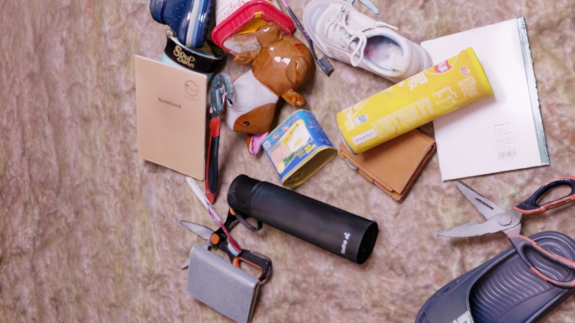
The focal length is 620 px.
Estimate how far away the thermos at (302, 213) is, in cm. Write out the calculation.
Edges: (227, 195), (375, 243)
Actual span across the line of sight ≈ 24.5 cm
Apparent span = √((375 − 227)² + (243 − 195)²) = 156 px
Depth = focal length × actual span / apparent span = 620 × 24.5 / 156 = 97.4 cm
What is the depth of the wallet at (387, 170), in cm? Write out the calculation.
Edges: (339, 144), (407, 193)
Actual span across the line of sight ≈ 12.6 cm
Apparent span = √((407 − 339)² + (193 − 144)²) = 84 px
Depth = focal length × actual span / apparent span = 620 × 12.6 / 84 = 93.0 cm
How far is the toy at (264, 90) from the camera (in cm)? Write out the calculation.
Edges: (304, 43), (228, 127)
Actual span across the line of sight ≈ 18.5 cm
Apparent span = √((304 − 228)² + (127 − 43)²) = 113 px
Depth = focal length × actual span / apparent span = 620 × 18.5 / 113 = 101.5 cm
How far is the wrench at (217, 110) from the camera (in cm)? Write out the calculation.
Edges: (222, 72), (214, 200)
Actual span across the line of sight ≈ 21.3 cm
Apparent span = √((222 − 214)² + (200 − 72)²) = 128 px
Depth = focal length × actual span / apparent span = 620 × 21.3 / 128 = 103.2 cm
